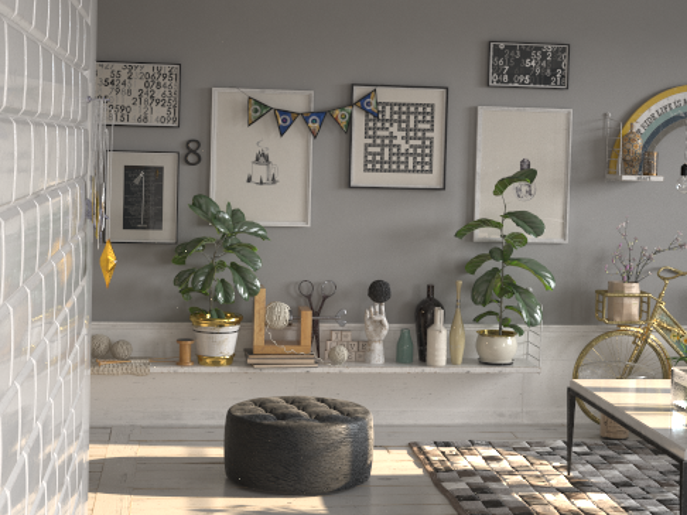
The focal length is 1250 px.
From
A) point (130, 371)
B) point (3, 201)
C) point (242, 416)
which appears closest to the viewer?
point (3, 201)

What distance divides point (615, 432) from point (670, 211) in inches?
55.7

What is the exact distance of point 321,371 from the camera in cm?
709

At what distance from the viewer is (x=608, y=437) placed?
717cm

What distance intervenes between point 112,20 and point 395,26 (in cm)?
163

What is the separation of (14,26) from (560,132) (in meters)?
6.08

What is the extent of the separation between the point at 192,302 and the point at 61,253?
16.2 ft

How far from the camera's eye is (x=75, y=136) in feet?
8.40

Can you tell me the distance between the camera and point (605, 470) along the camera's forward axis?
21.1 feet

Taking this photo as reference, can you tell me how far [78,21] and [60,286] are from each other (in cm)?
59

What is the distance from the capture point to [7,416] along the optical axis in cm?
161

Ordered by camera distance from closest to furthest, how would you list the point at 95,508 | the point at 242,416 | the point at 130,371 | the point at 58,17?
1. the point at 58,17
2. the point at 95,508
3. the point at 242,416
4. the point at 130,371

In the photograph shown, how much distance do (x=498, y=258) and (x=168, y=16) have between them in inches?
91.5

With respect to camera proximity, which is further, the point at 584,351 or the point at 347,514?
the point at 584,351

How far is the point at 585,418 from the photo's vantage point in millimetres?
7623

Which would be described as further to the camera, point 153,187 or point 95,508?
point 153,187

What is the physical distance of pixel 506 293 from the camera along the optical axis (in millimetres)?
7229

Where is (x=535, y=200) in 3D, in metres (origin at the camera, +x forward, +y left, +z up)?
(7.45, -1.14, 0.34)

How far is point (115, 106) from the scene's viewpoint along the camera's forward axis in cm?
708

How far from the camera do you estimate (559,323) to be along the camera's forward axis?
298 inches

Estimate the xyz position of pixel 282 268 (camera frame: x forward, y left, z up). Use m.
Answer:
(7.31, 0.36, -0.06)

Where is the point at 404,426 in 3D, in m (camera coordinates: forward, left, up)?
(7.41, -0.36, -0.99)

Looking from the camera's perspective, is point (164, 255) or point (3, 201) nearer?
point (3, 201)
